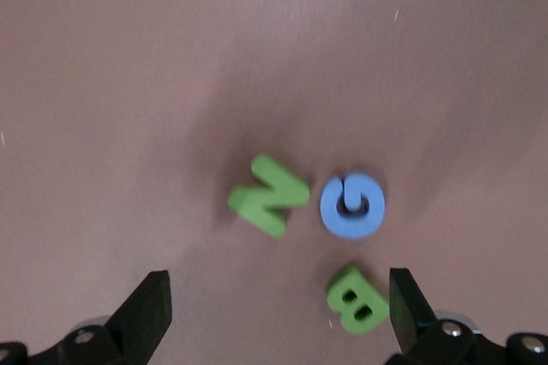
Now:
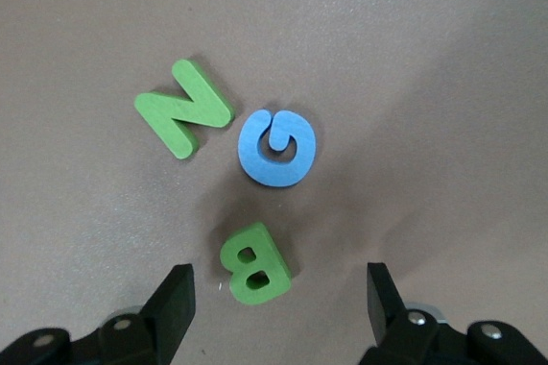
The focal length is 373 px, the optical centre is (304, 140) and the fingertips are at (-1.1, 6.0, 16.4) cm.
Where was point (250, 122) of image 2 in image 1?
[326, 192]
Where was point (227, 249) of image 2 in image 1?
[332, 295]
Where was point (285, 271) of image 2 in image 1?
[383, 300]
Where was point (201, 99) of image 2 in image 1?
[282, 185]
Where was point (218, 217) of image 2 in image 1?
[319, 274]
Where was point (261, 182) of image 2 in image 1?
[347, 238]
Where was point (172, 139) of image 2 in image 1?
[266, 224]
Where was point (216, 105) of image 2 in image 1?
[296, 187]
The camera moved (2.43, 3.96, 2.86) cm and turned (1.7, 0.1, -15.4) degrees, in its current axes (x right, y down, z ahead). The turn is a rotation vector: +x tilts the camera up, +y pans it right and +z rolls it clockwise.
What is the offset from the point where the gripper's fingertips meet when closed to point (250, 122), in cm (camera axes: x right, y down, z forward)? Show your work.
In image 1: (326, 192)
Lens distortion: small
Without the rotation = (326, 192) rotated by (-1.7, -0.1, 15.4) degrees = (309, 207)
Parallax in y = 207 - 122 = 85 px
Pixels from centre = 207 - 140 = 67 px
Depth = (focal length * move down - pixels from centre * move ahead) / parallax = (373 * 3.96 - 67 * 2.86) / 85 = (1477.08 - 191.62) / 85 = 1285.46 / 85 = 15.1 cm
Right of the camera = (x - centre x) * depth / focal length = (250 - 304) * 15.1 / 373 = -2.2 cm
Down from the camera = (y - centre y) * depth / focal length = (122 - 140) * 15.1 / 373 = -0.7 cm
From the fingertips = (right, down, depth) - fingertips = (-2.2, -0.7, 15.1) - (-1.1, 6.0, 16.4) = (-1.1, -6.7, -1.3) cm
Is that point where the fingertips would close? no
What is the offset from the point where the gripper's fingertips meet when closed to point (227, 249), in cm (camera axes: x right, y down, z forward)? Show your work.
In image 1: (332, 295)
Lens distortion: small
Without the rotation = (332, 295) rotated by (-1.7, -0.1, 15.4) degrees = (288, 310)
Parallax in x = 288 - 227 = 61 px
Pixels from centre = 288 - 304 = -16 px
Depth = (focal length * move right - pixels from centre * move ahead) / parallax = (373 * 2.43 - (-16) * 2.86) / 61 = (906.39 - (-45.76)) / 61 = 952.15 / 61 = 15.6 cm
Right of the camera = (x - centre x) * depth / focal length = (227 - 304) * 15.6 / 373 = -3.2 cm
Down from the camera = (y - centre y) * depth / focal length = (249 - 140) * 15.6 / 373 = 4.6 cm
From the fingertips = (right, down, depth) - fingertips = (-3.2, 4.6, 15.6) - (-1.1, 6.0, 16.4) = (-2.1, -1.4, -0.8) cm
Is that point where the fingertips would close? maybe
